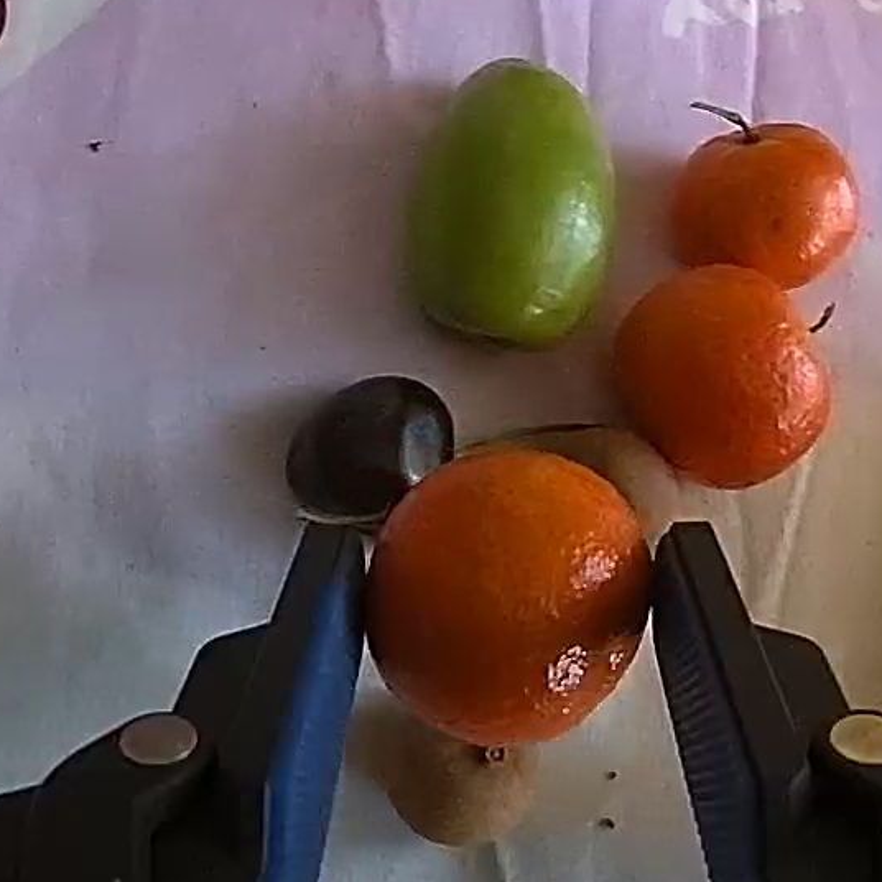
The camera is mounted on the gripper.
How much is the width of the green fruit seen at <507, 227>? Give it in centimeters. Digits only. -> 3.4
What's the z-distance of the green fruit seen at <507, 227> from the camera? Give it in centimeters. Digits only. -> 16.2
